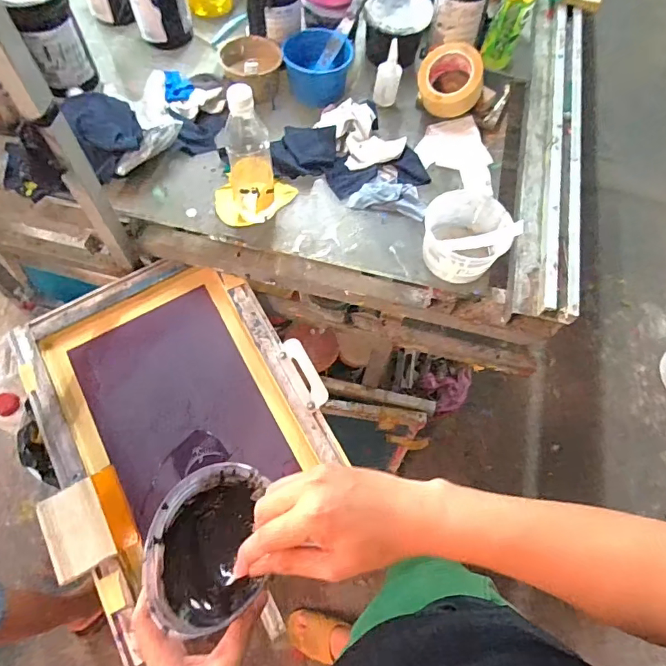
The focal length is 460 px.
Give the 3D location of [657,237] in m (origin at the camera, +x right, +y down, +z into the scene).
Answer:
(1.302, -0.381, 1.855)

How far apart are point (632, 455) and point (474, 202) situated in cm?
115.4

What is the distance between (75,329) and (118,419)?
0.173 meters

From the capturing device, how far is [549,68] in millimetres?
932

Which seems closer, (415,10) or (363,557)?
(363,557)

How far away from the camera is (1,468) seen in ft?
4.229

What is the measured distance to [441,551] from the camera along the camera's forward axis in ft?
1.106

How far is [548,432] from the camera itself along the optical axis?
143.5 centimetres

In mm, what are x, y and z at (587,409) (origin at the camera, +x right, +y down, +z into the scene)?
(811, 244, 1475)

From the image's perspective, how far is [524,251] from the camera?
0.748 meters

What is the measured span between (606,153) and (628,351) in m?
1.013

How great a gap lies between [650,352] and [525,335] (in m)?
1.145

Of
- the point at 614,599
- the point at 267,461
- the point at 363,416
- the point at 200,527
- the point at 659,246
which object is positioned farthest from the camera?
the point at 659,246

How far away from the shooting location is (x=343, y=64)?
85.7 centimetres

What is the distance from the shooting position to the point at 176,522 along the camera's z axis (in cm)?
45.0

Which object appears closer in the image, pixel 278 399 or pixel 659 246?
pixel 278 399

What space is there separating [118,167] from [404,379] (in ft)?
2.657

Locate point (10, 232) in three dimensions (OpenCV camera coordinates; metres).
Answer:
(-0.586, -0.183, 0.842)

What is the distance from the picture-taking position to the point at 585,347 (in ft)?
5.256

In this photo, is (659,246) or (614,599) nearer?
(614,599)

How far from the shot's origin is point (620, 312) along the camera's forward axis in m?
1.594

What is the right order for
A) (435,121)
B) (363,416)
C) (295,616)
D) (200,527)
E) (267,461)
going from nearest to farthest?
(200,527) → (267,461) → (435,121) → (363,416) → (295,616)

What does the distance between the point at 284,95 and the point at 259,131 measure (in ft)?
0.948
